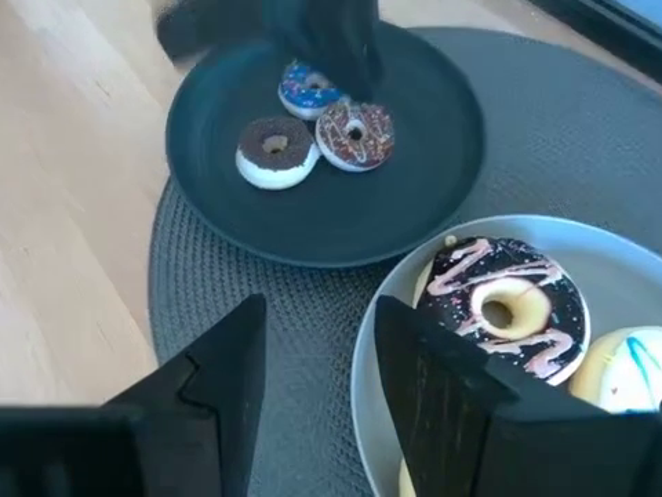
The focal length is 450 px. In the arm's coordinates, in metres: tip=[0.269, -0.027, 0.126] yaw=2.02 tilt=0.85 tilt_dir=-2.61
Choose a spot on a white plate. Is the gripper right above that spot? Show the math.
White plate: pixel (368, 392)
Spot straight below the gripper: (324, 409)
Error right in the image ≈ 0.021 m
Error up in the image ≈ 0.005 m
Image right, in the arm's axes = (cos(yaw), sin(yaw)) = (cos(2.02), sin(2.02)) = (-0.434, 0.901)
Image up, in the arm's axes = (-sin(yaw), cos(yaw)) = (-0.901, -0.434)
Move = error right × image right + error up × image up = 0.021 × (-0.434, 0.901) + 0.005 × (-0.901, -0.434) = (-0.014, 0.017) m
Goal = tip + move = (0.269, -0.027) + (-0.014, 0.017) = (0.255, -0.010) m
Length of the move = √((-0.014)² + 0.017²) = 0.022 m
Lined up (within 0.02 m)? 0.022 ≥ 0.02, so no
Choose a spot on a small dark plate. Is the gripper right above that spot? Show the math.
Small dark plate: pixel (298, 224)
Spot straight below the gripper: (324, 409)
Error right in the image ≈ -0.012 m
Error up in the image ≈ 0.104 m
Image right, in the arm's axes = (cos(yaw), sin(yaw)) = (cos(2.02), sin(2.02)) = (-0.434, 0.901)
Image up, in the arm's axes = (-sin(yaw), cos(yaw)) = (-0.901, -0.434)
Move = error right × image right + error up × image up = -0.012 × (-0.434, 0.901) + 0.104 × (-0.901, -0.434) = (-0.088, -0.056) m
Goal = tip + move = (0.269, -0.027) + (-0.088, -0.056) = (0.181, -0.083) m
Length of the move = √((-0.088)² + (-0.056)²) = 0.104 m
Lined up (within 0.02 m)? 0.104 ≥ 0.02, so no
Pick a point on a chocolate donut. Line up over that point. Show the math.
Chocolate donut: pixel (505, 312)
Spot straight below the gripper: (324, 409)
Error right in the image ≈ 0.095 m
Error up in the image ≈ 0.045 m
Image right, in the arm's axes = (cos(yaw), sin(yaw)) = (cos(2.02), sin(2.02)) = (-0.434, 0.901)
Image up, in the arm's axes = (-sin(yaw), cos(yaw)) = (-0.901, -0.434)
Move = error right × image right + error up × image up = 0.095 × (-0.434, 0.901) + 0.045 × (-0.901, -0.434) = (-0.082, 0.066) m
Goal = tip + move = (0.269, -0.027) + (-0.082, 0.066) = (0.187, 0.039) m
Length of the move = √((-0.082)² + 0.066²) = 0.105 m
Already lined up (within 0.02 m)? 0.105 ≥ 0.02, so no
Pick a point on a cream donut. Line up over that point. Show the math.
Cream donut: pixel (657, 373)
Spot straight below the gripper: (324, 409)
Error right in the image ≈ 0.148 m
Error up in the image ≈ 0.010 m
Image right, in the arm's axes = (cos(yaw), sin(yaw)) = (cos(2.02), sin(2.02)) = (-0.434, 0.901)
Image up, in the arm's axes = (-sin(yaw), cos(yaw)) = (-0.901, -0.434)
Move = error right × image right + error up × image up = 0.148 × (-0.434, 0.901) + 0.010 × (-0.901, -0.434) = (-0.073, 0.129) m
Goal = tip + move = (0.269, -0.027) + (-0.073, 0.129) = (0.196, 0.102) m
Length of the move = √((-0.073)² + 0.129²) = 0.148 m
Already lined up (within 0.02 m)? 0.148 ≥ 0.02, so no
